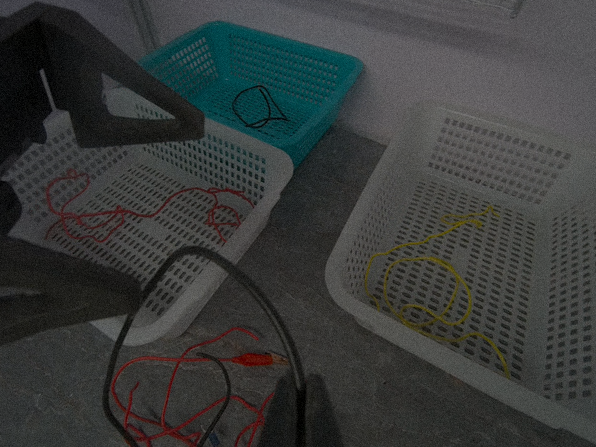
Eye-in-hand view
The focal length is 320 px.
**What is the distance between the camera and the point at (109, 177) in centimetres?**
52.3 centimeters

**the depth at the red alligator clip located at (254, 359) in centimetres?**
35.4 centimeters

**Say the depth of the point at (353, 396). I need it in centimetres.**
34.3 centimeters

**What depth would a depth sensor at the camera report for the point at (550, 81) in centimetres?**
42.7 centimeters

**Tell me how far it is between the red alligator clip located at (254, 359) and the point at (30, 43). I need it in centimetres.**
31.0 centimeters

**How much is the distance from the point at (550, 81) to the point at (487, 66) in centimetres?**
8.0 centimeters

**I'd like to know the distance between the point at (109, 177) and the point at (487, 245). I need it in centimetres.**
57.8 centimeters

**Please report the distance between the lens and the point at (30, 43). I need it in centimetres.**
13.6 centimeters

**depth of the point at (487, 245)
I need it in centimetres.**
44.1 centimeters

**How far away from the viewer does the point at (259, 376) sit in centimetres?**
35.5 centimeters

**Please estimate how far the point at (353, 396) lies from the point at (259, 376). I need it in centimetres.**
10.0 centimeters

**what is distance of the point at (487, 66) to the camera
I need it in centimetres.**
45.6 centimeters

